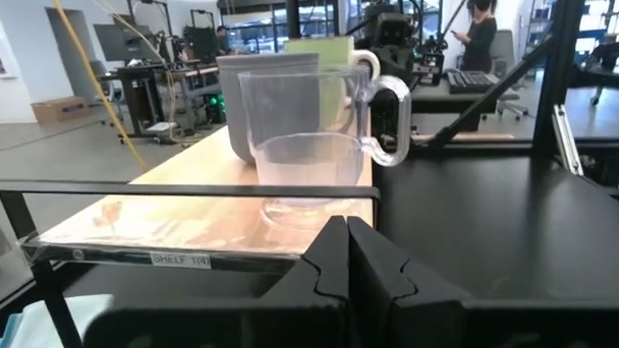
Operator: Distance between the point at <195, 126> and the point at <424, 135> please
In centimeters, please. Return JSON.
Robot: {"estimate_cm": 441.7}
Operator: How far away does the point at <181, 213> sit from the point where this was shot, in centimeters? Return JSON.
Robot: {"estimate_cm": 21.5}
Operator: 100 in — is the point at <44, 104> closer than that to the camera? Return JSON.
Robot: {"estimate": false}
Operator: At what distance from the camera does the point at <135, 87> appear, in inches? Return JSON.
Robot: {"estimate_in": 157.1}
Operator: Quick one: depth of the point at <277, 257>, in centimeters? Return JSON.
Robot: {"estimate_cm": 16.6}
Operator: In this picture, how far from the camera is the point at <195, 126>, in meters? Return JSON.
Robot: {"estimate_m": 4.798}
